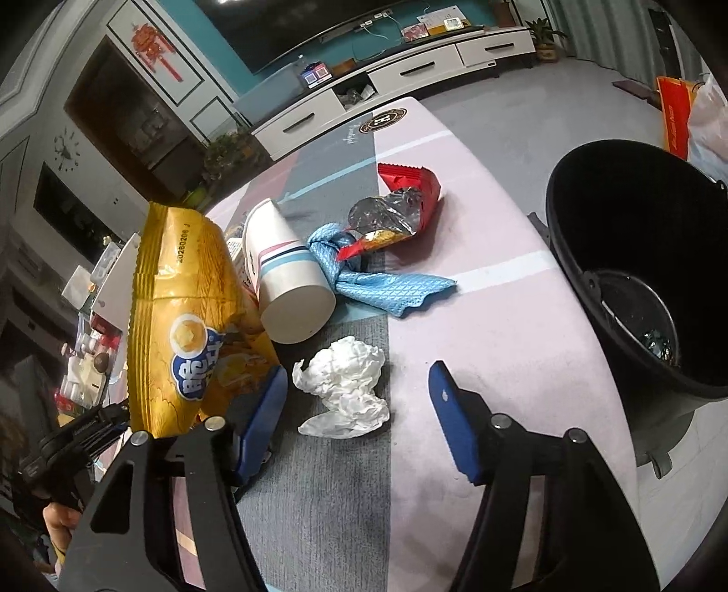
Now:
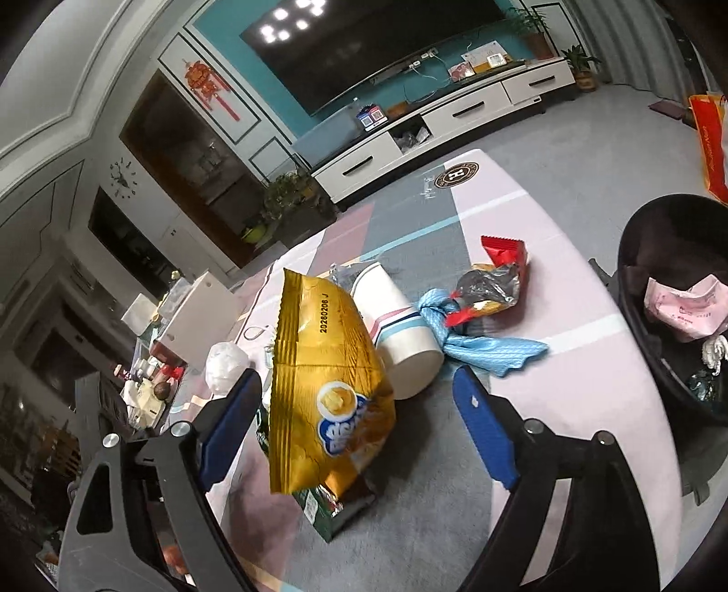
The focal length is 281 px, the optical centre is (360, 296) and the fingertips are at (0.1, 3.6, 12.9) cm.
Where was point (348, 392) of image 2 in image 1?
[198, 325]
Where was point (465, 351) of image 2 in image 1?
[358, 289]
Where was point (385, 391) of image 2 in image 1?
[252, 328]
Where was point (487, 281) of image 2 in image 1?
[381, 209]
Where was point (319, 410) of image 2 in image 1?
[171, 346]
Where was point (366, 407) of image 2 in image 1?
[220, 343]
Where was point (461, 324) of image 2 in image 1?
[356, 260]
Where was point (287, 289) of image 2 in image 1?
[152, 222]
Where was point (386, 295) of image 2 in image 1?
[272, 229]
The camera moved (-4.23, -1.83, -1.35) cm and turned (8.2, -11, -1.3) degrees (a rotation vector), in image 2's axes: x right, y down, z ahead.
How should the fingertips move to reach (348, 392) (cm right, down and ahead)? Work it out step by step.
Same point in image 1: (198, 325)
Lens distortion: too large to triangulate
Estimated depth ≈ 12.7 cm
Right of the camera ≈ -0.6 cm
Down from the camera ≈ 4.5 cm
Offset = (right, down, depth) − fingertips = (-0.6, 4.5, 12.7) − (0.1, 3.6, 12.9) = (-0.7, 0.9, -0.2) cm
Between the fingers? yes
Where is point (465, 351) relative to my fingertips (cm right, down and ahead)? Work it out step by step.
Same point in image 1: (358, 289)
Lens distortion: too large to triangulate
Estimated depth ≈ 18.8 cm
Right of the camera ≈ 7.4 cm
Down from the camera ≈ 3.9 cm
Offset = (right, down, depth) − fingertips = (7.4, 3.9, 18.8) − (0.1, 3.6, 12.9) = (7.3, 0.3, 5.9) cm
Between the fingers? no
